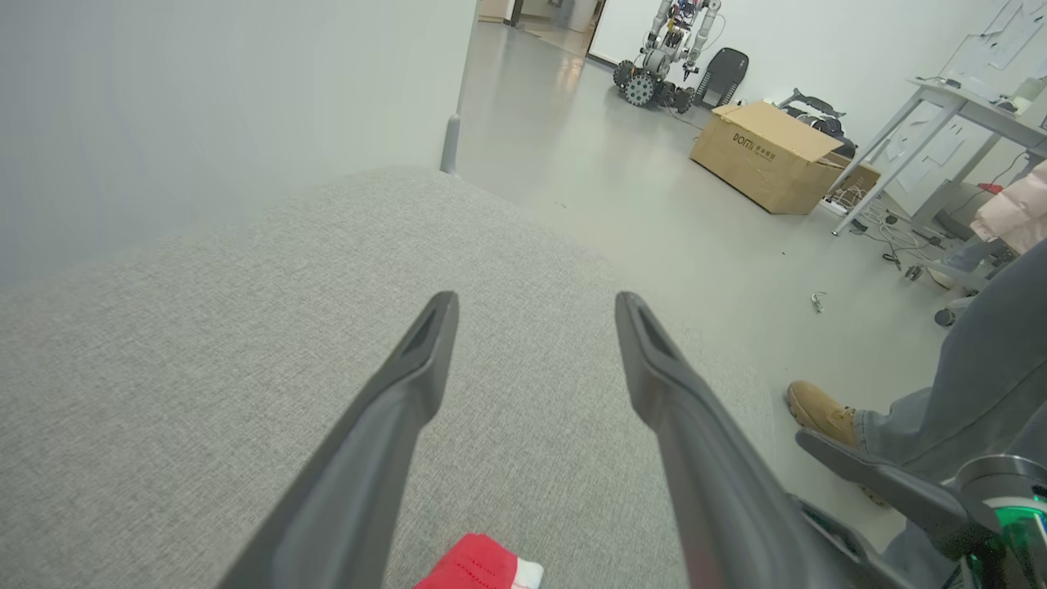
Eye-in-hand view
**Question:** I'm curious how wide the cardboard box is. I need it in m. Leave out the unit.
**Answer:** 0.43

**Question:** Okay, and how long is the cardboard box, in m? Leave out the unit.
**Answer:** 0.67

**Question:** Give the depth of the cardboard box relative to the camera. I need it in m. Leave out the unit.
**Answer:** 1.84

